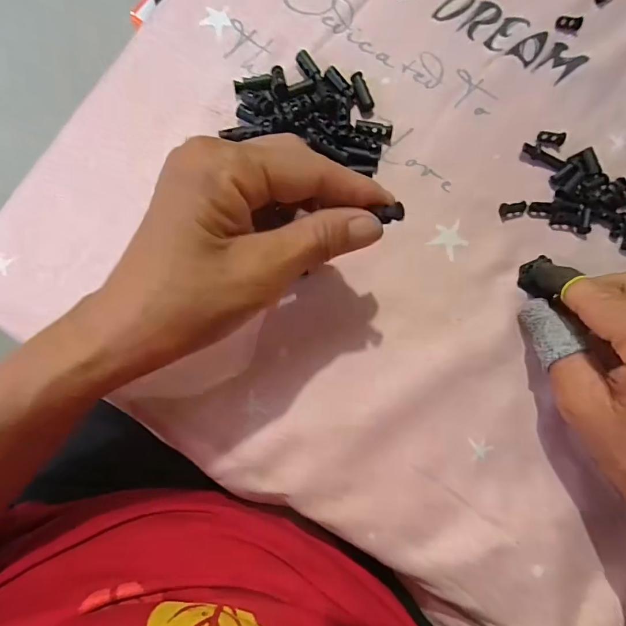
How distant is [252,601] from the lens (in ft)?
0.670

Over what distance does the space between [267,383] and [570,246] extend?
0.213 metres

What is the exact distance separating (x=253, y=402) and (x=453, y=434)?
12.0cm

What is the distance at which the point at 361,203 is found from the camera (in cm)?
17.6

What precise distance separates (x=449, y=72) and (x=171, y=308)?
0.814 ft

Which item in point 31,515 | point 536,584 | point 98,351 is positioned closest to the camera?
point 98,351

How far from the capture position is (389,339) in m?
0.244

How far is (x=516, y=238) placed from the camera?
25.9 centimetres

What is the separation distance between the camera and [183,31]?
0.269 metres

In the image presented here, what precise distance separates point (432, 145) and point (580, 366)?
16.2 cm

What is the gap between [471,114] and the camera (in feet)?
0.879

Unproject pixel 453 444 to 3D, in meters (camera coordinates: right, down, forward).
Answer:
(0.082, 0.077, 0.236)

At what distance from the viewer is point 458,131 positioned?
26.7 cm

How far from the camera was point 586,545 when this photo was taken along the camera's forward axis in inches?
8.98

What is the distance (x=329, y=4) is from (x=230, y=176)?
0.207 meters

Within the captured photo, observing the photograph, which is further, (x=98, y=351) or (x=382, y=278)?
(x=382, y=278)

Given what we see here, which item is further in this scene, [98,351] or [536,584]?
[536,584]

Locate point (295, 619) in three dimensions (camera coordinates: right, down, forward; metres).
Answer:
(-0.008, 0.153, 0.200)

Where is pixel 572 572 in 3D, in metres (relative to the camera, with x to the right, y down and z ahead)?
(0.144, 0.144, 0.224)

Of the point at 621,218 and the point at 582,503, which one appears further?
the point at 621,218

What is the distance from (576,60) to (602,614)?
34.7 centimetres

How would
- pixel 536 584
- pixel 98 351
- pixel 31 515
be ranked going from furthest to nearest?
pixel 31 515, pixel 536 584, pixel 98 351

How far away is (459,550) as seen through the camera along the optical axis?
0.728ft
